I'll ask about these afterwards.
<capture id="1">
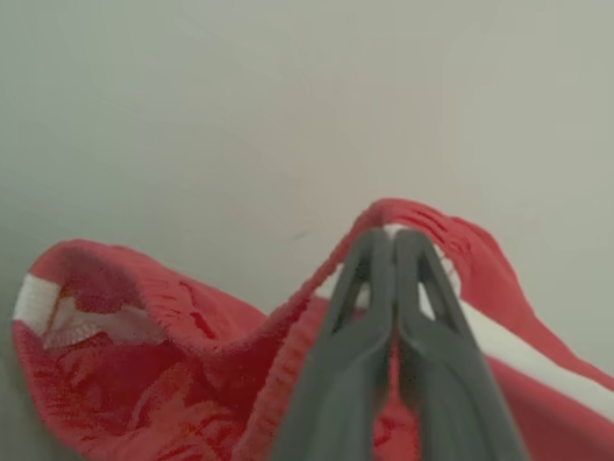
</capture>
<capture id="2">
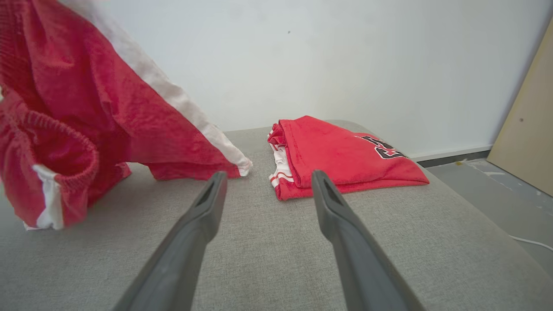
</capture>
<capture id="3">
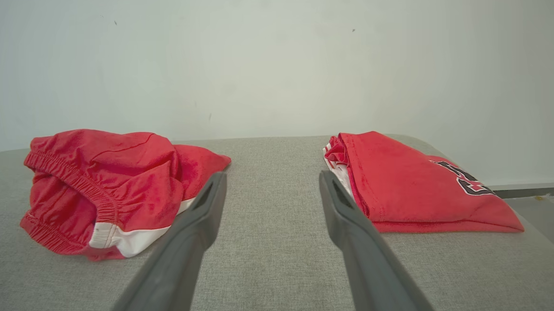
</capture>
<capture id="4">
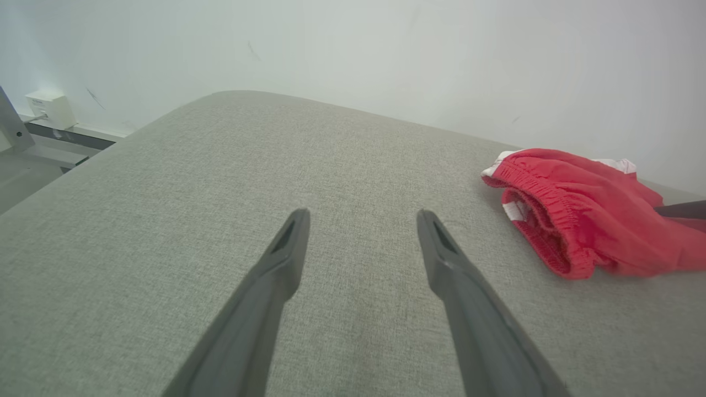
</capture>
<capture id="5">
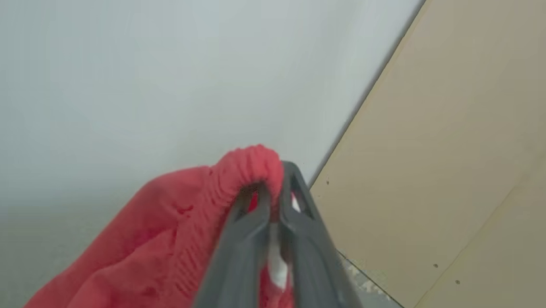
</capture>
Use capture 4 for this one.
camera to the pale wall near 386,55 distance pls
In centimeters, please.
52.5 cm
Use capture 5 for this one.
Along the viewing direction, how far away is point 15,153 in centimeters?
46.2 cm
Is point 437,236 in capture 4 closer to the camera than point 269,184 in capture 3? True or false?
true
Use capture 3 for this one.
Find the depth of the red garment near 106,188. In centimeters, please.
25.7 cm
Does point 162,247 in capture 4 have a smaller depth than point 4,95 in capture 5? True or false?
true
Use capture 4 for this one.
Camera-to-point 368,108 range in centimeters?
59.1 cm
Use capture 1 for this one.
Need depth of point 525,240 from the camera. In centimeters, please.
45.9 cm
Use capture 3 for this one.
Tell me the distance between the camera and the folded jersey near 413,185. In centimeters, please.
26.9 cm
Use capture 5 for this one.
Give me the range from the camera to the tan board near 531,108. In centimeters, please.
82.9 cm
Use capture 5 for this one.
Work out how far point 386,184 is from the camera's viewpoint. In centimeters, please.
102.2 cm
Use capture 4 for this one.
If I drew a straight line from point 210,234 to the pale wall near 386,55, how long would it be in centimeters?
49.3 cm
